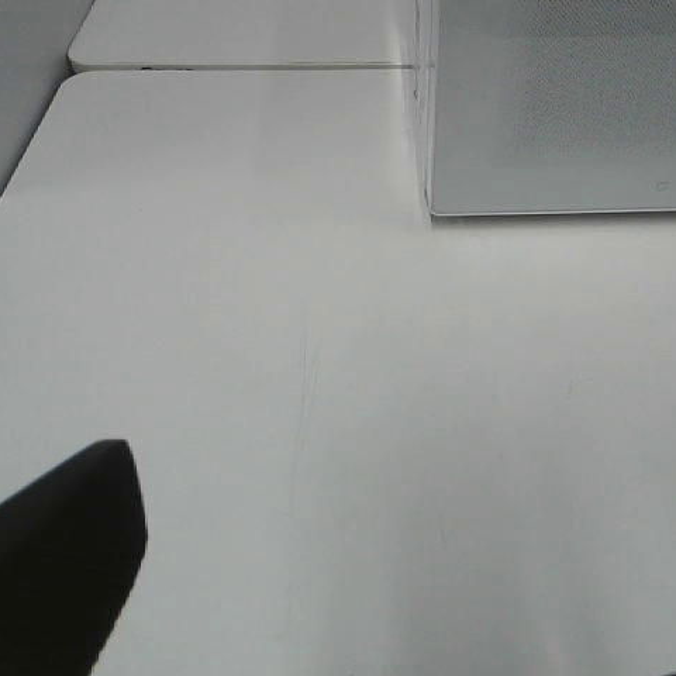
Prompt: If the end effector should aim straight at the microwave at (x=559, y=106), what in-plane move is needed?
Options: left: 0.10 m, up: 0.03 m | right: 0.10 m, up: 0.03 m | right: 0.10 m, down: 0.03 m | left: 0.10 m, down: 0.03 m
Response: right: 0.10 m, up: 0.03 m

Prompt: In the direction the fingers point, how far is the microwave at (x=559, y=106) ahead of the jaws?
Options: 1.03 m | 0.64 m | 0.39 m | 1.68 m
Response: 0.39 m

